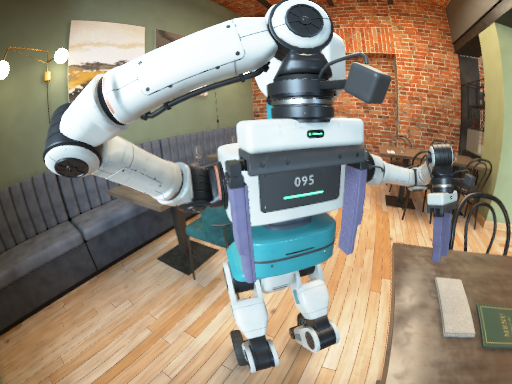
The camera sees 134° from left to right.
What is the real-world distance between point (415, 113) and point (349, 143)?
170.19 inches

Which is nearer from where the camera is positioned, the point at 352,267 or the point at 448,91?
the point at 352,267

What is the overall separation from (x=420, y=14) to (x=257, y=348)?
523.9cm

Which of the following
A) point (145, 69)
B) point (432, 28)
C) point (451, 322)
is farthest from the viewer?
point (432, 28)

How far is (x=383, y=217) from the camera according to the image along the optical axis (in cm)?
236.2

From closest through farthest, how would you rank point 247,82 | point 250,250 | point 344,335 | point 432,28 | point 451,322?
point 250,250 < point 451,322 < point 344,335 < point 432,28 < point 247,82

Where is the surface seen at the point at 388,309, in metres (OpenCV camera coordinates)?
(0.896, 0.794, 1.144)

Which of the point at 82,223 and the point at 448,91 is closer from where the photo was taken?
the point at 82,223

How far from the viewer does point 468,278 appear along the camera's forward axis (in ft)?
1.370

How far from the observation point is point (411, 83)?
9.747ft

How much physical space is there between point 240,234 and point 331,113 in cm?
14.6

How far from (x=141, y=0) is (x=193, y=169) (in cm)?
324.2

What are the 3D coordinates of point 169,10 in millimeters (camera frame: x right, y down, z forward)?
(-1301, -2730, 2317)

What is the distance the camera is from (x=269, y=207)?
46.7 cm

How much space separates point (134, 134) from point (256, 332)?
2.608 m

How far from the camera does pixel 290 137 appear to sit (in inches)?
7.34

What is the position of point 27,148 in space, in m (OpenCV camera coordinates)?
(-2.198, -0.418, 1.251)

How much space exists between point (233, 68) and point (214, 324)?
1427 mm

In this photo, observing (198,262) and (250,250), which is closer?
(250,250)

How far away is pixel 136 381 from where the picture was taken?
2.457ft

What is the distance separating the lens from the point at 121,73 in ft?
0.534

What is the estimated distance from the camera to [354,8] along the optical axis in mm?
2898

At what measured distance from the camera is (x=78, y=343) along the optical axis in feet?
2.877
